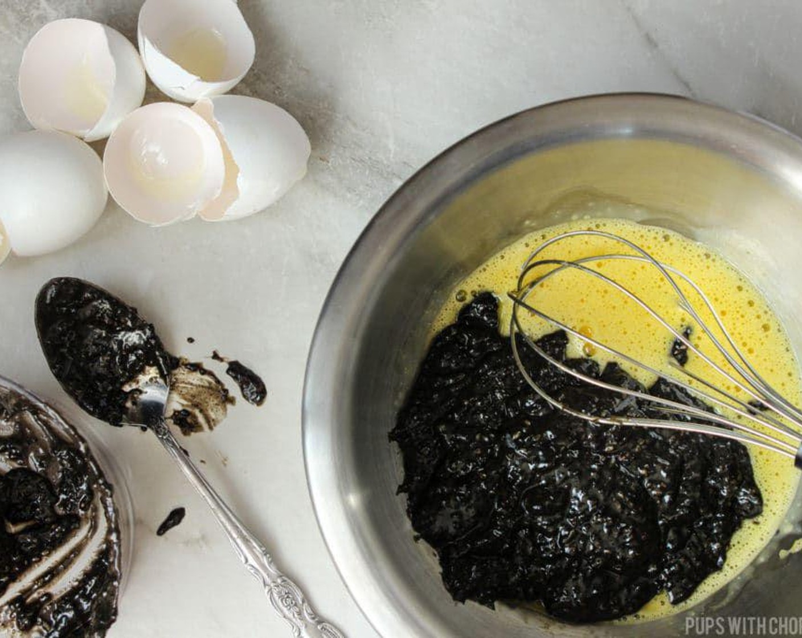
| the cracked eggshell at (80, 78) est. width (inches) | 1.7 |
